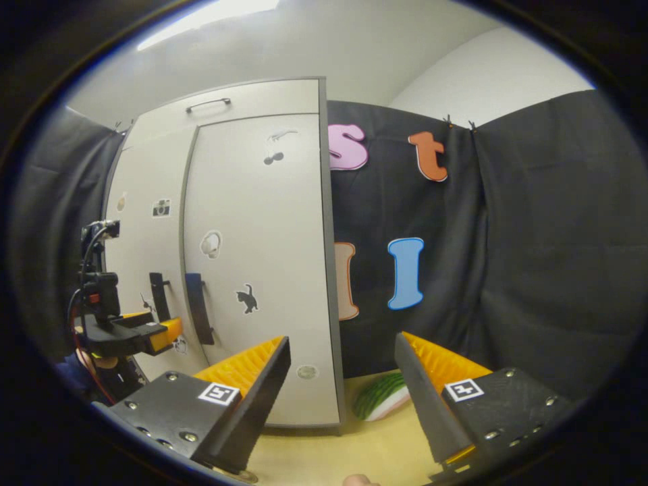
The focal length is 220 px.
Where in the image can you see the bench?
[339, 452]

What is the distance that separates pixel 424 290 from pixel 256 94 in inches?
37.68

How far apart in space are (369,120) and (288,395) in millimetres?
1087

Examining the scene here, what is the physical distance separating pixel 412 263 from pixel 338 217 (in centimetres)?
35.0

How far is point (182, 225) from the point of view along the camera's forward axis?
35.5 centimetres

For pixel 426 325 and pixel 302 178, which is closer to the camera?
pixel 302 178

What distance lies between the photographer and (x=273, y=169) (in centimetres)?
37.3

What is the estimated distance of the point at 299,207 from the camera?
0.374 metres

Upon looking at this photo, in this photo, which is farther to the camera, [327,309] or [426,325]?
[426,325]

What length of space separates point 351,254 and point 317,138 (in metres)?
0.496

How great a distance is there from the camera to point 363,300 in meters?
0.798

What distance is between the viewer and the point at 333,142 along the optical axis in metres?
0.737

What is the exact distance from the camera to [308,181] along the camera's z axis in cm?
37.8

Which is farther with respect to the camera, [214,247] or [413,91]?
[413,91]

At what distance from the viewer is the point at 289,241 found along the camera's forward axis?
14.58 inches

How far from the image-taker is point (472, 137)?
31.04 inches

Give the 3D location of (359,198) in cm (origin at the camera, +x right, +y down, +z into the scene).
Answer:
(12.6, -18.4, 75.8)

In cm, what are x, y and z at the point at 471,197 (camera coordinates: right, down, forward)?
(62.3, -22.6, 75.3)
